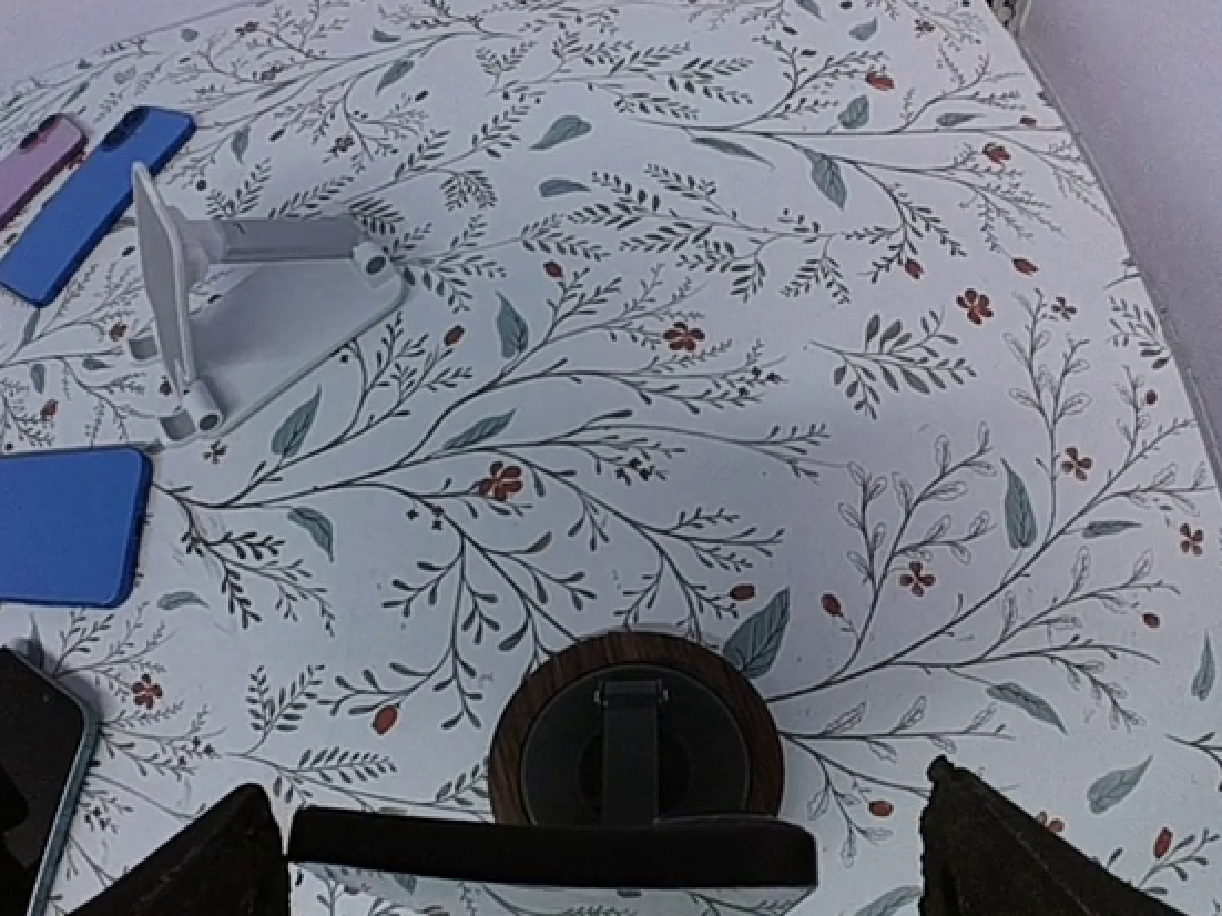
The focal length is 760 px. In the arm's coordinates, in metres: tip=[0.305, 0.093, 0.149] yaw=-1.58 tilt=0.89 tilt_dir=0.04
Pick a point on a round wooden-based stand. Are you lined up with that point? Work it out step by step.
Round wooden-based stand: at (650, 708)
Spot straight below the gripper: (603, 829)
Offset right in the picture ≈ 0.006 m
Offset up in the picture ≈ 0.028 m
Picture right, in the arm's axes = (cos(yaw), sin(yaw)) = (cos(-1.58), sin(-1.58)) = (-0.009, -1.000)
Picture up, in the arm's axes = (-sin(yaw), cos(yaw)) = (1.000, -0.009)
Move = offset right × picture right + offset up × picture up = 0.006 × (-0.009, -1.000) + 0.028 × (1.000, -0.009) = (0.028, -0.006) m
New position = tip + move = (0.305, 0.093) + (0.028, -0.006) = (0.333, 0.087) m
Length of the move = √(0.028² + (-0.006)²) = 0.029 m
Lined up (within 0.02 m)? 0.029 ≥ 0.02, so no
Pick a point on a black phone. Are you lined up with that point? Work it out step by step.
Black phone: at (25, 752)
Spot straight below the gripper: (603, 829)
Offset right in the picture ≈ -0.242 m
Offset up in the picture ≈ -0.002 m
Picture right, in the arm's axes = (cos(yaw), sin(yaw)) = (cos(-1.58), sin(-1.58)) = (-0.009, -1.000)
Picture up, in the arm's axes = (-sin(yaw), cos(yaw)) = (1.000, -0.009)
Move = offset right × picture right + offset up × picture up = -0.242 × (-0.009, -1.000) + (-0.002) × (1.000, -0.009) = (0.000, 0.242) m
New position = tip + move = (0.305, 0.093) + (0.000, 0.242) = (0.305, 0.335) m
Length of the move = √(0.000² + 0.242²) = 0.242 m
Lined up (within 0.02 m)? 0.242 ≥ 0.02, so no
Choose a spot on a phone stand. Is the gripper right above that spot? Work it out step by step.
Phone stand: at (320, 282)
Spot straight below the gripper: (603, 829)
Offset right in the picture ≈ -0.129 m
Offset up in the picture ≈ 0.208 m
Picture right, in the arm's axes = (cos(yaw), sin(yaw)) = (cos(-1.58), sin(-1.58)) = (-0.009, -1.000)
Picture up, in the arm's axes = (-sin(yaw), cos(yaw)) = (1.000, -0.009)
Move = offset right × picture right + offset up × picture up = -0.129 × (-0.009, -1.000) + 0.208 × (1.000, -0.009) = (0.209, 0.127) m
New position = tip + move = (0.305, 0.093) + (0.209, 0.127) = (0.514, 0.220) m
Length of the move = √(0.209² + 0.127²) = 0.245 m
Lined up (within 0.02 m)? 0.245 ≥ 0.02, so no
